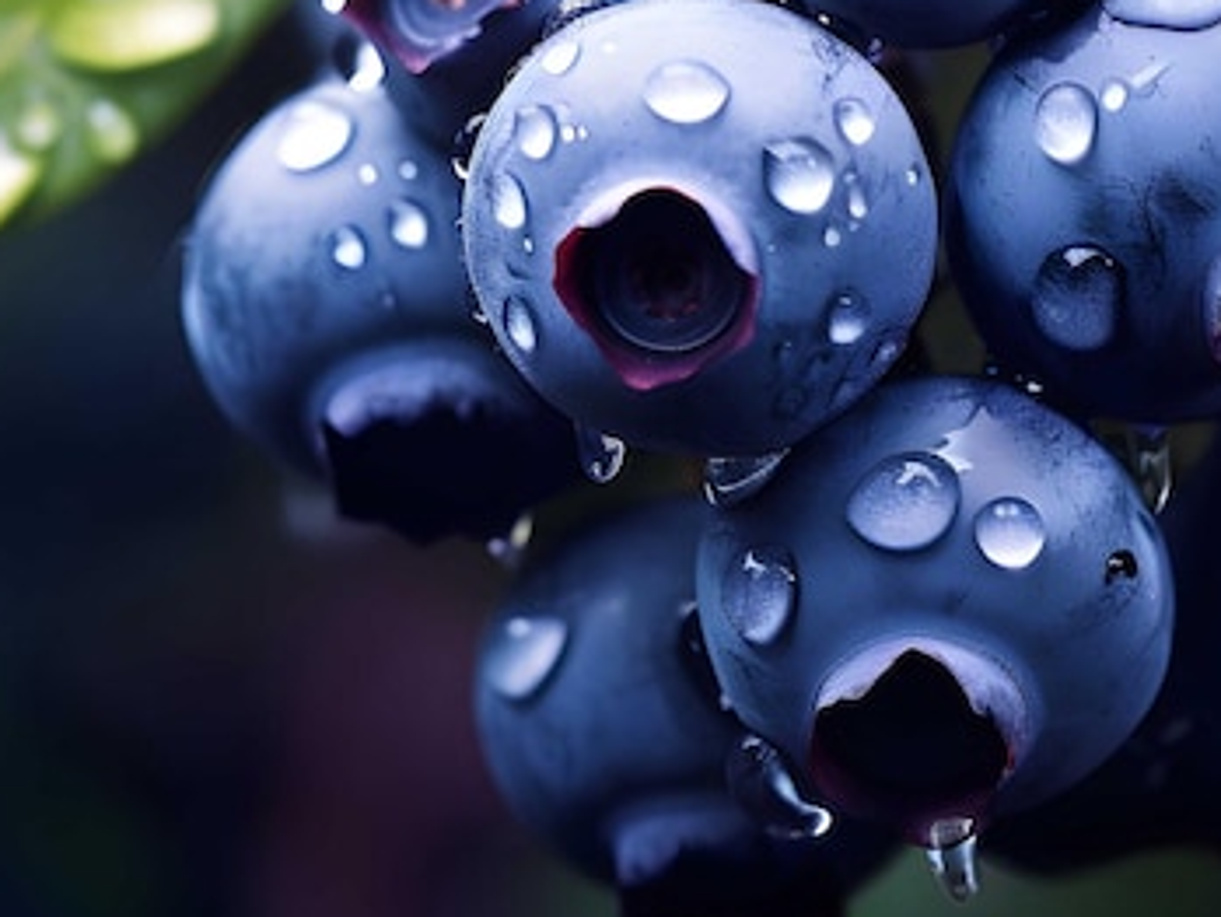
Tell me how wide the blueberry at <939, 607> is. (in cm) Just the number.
1.4
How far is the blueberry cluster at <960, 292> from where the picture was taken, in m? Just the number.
0.120
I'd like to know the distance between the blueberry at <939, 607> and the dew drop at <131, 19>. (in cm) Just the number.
4.3
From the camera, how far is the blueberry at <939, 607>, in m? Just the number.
0.114
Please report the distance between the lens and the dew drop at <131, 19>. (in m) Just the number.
0.140
